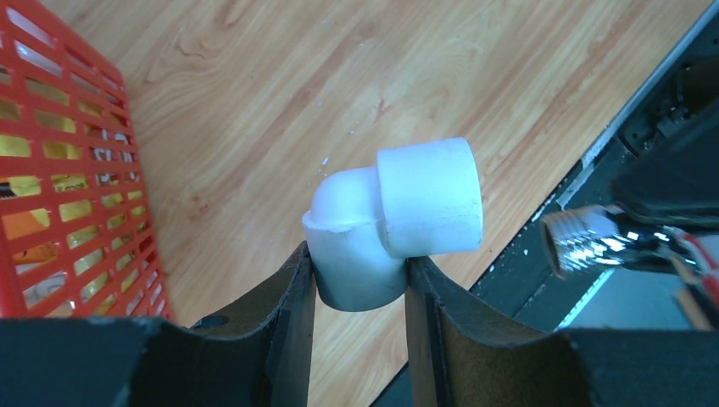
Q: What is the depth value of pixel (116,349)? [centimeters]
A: around 3.3 centimeters
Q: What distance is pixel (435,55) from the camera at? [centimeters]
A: around 36.3 centimeters
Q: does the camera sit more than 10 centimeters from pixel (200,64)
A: yep
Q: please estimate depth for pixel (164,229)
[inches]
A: around 13.4 inches
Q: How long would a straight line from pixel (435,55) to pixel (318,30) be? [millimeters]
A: around 116 millimeters
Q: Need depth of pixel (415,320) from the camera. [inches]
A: around 4.5 inches
